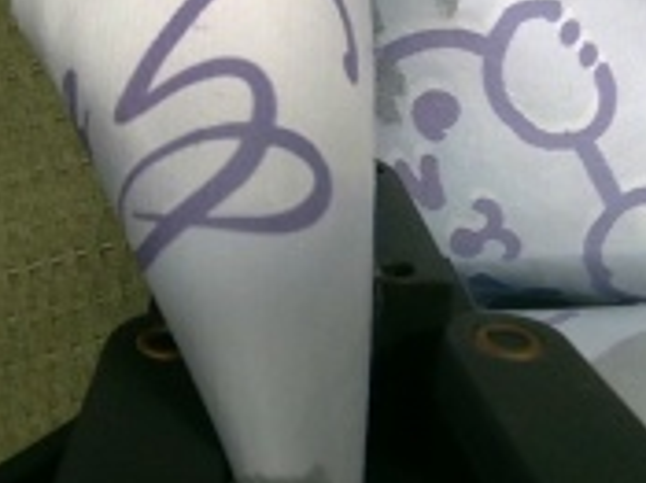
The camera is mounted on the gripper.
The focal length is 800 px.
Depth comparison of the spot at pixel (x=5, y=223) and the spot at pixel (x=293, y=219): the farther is the spot at pixel (x=5, y=223).
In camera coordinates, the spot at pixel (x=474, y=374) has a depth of 0.07 metres.
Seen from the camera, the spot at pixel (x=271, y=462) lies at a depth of 0.07 metres.
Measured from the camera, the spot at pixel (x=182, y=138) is 0.07 metres away.
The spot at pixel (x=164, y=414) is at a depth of 0.07 metres.
